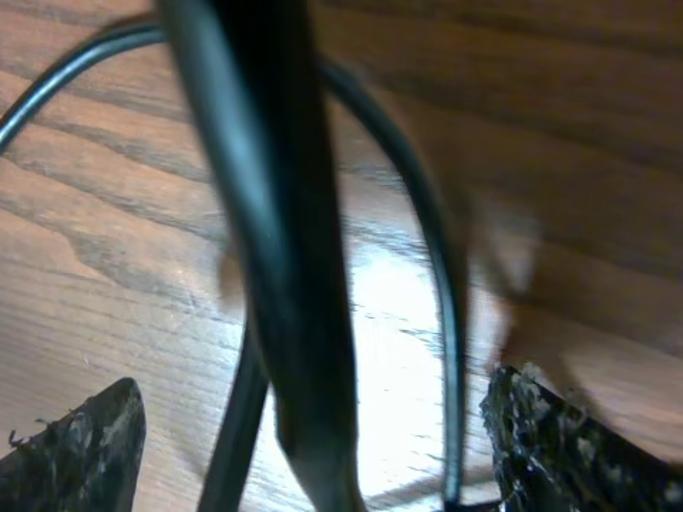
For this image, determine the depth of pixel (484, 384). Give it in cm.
10.7 cm
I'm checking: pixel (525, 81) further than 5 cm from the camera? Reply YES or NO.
YES
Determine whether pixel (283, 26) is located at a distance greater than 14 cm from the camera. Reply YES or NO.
NO
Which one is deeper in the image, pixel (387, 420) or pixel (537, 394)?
Pixel (387, 420)
